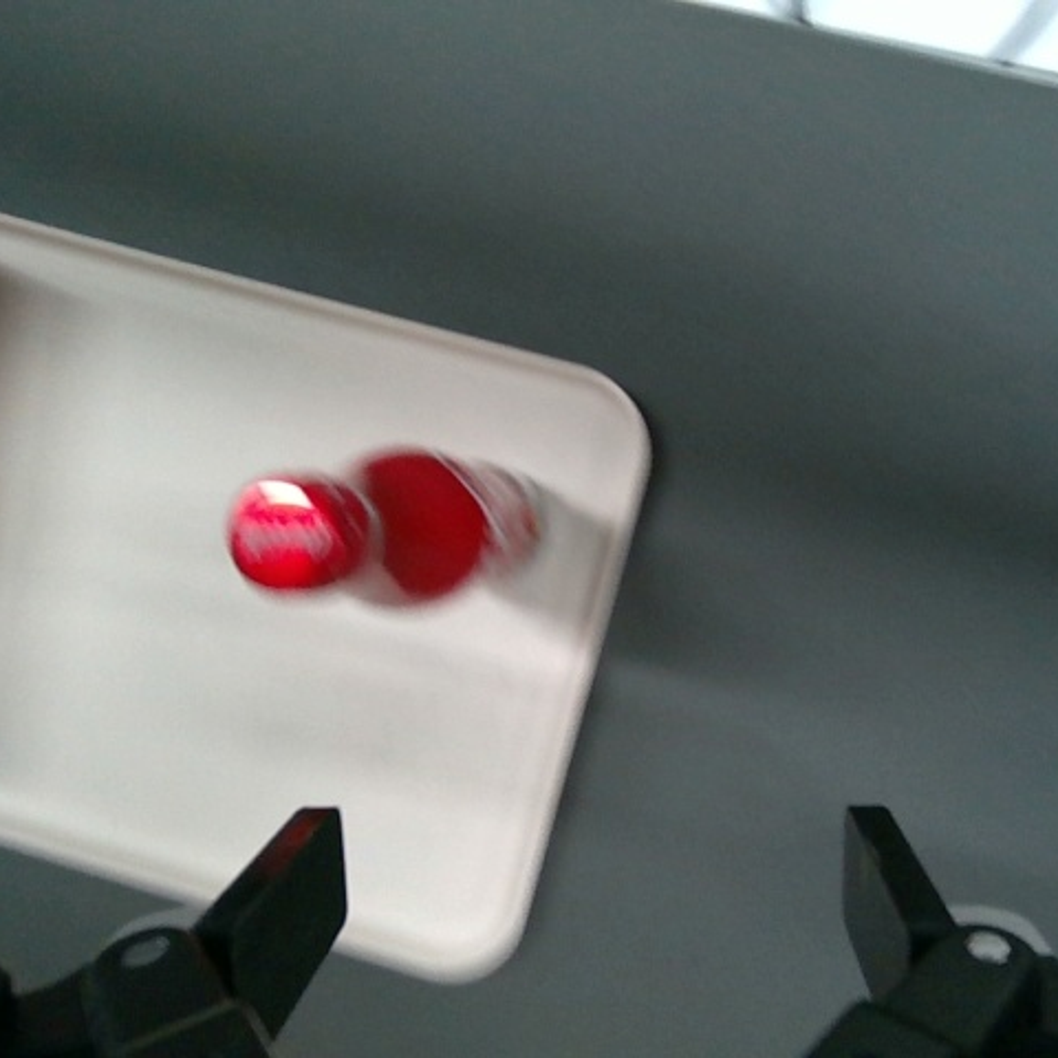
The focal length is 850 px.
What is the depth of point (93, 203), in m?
0.371
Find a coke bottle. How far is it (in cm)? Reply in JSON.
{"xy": [378, 532], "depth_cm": 21.7}
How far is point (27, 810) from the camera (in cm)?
37.9
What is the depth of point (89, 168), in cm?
37.0
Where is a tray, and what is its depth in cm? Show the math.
Location: (120, 728)
Edges: (140, 887), (296, 295)
Span in the image = sqrt((296 - 140)^2 + (887 - 295)^2) = 612 px
Actual span: about 27.3 cm
Distance = focal length * actual span / span in the image = 850 * 27.3 / 612 = 37.9 cm
